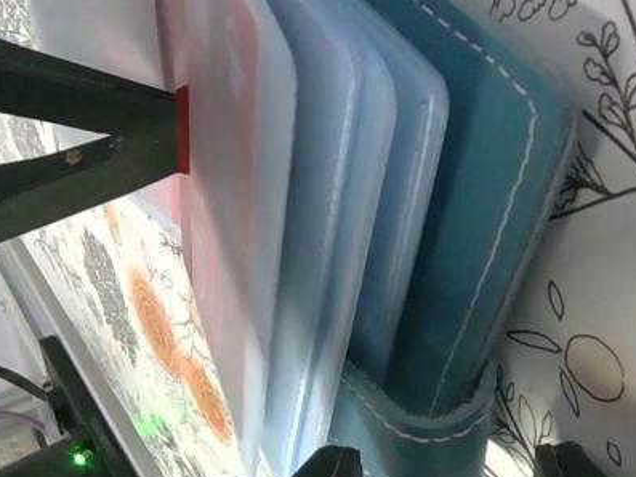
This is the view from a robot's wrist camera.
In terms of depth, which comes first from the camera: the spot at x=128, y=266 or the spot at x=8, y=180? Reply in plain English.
Looking at the spot at x=128, y=266 and the spot at x=8, y=180, what sits nearer the lens is the spot at x=8, y=180.
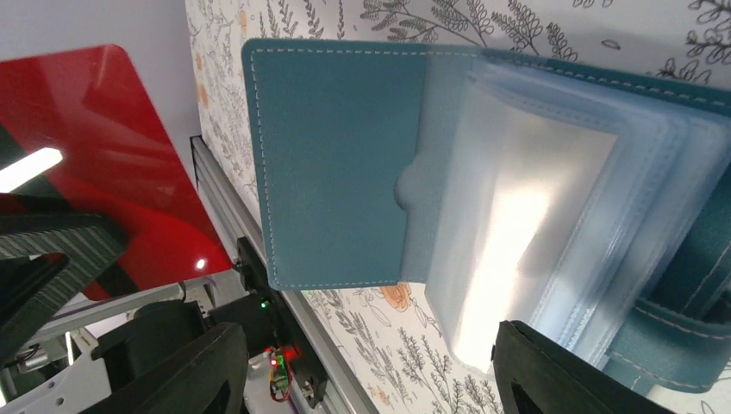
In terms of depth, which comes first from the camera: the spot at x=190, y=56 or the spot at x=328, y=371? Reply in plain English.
Looking at the spot at x=190, y=56 and the spot at x=328, y=371, what sits nearer the lens is the spot at x=328, y=371.
